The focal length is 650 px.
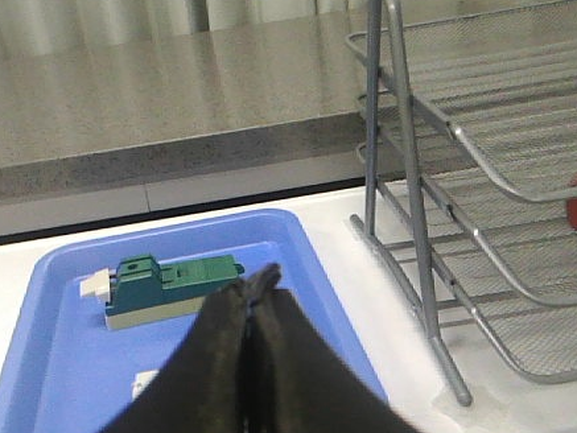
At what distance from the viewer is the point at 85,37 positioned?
1.25 m

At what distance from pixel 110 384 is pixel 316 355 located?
447 mm

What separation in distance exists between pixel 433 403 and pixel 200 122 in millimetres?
428

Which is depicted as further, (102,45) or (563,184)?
(102,45)

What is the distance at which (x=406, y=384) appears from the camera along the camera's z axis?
1.566 feet

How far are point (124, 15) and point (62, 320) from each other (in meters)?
0.80

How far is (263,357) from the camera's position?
0.10m

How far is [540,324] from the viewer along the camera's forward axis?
505 mm

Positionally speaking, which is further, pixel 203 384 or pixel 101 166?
pixel 101 166

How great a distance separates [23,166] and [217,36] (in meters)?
0.60

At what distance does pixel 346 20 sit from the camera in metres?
1.18

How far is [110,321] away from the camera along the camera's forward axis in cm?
55.4

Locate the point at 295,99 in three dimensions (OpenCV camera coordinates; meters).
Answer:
(0.008, -0.143, 0.789)

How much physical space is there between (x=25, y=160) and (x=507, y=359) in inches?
21.02

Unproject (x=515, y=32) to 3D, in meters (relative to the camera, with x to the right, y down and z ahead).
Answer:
(0.229, -0.186, 0.666)

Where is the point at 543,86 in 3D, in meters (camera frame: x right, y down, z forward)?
(0.207, -0.106, 0.541)

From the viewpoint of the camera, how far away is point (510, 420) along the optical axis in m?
0.44

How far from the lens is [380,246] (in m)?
0.61

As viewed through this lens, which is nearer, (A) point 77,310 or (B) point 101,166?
(A) point 77,310

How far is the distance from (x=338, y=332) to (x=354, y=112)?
315 mm

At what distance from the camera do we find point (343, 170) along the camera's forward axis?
2.510 feet

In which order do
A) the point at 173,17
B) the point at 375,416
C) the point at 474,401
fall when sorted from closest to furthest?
1. the point at 375,416
2. the point at 474,401
3. the point at 173,17

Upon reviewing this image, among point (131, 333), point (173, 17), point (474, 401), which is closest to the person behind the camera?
point (474, 401)
